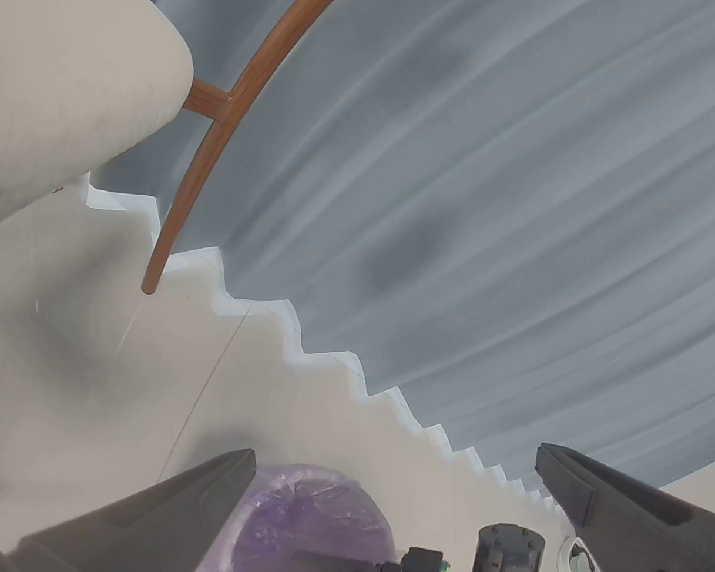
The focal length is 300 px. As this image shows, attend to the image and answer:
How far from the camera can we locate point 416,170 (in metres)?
0.464

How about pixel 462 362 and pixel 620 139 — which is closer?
pixel 620 139

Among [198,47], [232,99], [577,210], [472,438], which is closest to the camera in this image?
[232,99]

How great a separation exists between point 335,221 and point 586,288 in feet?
1.559

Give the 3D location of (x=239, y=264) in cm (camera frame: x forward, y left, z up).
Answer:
(58.8, 23.2, 4.3)

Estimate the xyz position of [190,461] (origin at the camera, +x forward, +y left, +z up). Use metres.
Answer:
(0.415, 0.276, -0.276)

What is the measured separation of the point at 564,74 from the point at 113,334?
0.807 meters

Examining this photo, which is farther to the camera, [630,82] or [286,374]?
[286,374]

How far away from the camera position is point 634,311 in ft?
1.668

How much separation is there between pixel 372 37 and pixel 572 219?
0.459m

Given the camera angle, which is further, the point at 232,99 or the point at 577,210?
the point at 577,210

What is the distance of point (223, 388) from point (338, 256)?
34.2cm

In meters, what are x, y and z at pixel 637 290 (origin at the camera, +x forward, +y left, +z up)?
(0.499, -0.605, -0.001)

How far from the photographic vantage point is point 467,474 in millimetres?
901

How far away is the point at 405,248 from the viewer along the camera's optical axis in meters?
0.549

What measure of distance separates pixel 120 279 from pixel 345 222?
0.425m

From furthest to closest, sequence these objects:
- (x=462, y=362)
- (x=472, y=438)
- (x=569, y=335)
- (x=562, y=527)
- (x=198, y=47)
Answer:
(x=562, y=527), (x=472, y=438), (x=462, y=362), (x=569, y=335), (x=198, y=47)

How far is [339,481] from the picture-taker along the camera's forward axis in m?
0.321

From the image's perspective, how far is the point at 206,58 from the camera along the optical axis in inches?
15.53

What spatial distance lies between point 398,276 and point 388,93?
0.985 feet

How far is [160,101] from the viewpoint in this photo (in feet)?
0.553

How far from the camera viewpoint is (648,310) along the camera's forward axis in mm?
491

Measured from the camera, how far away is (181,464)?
40.4cm
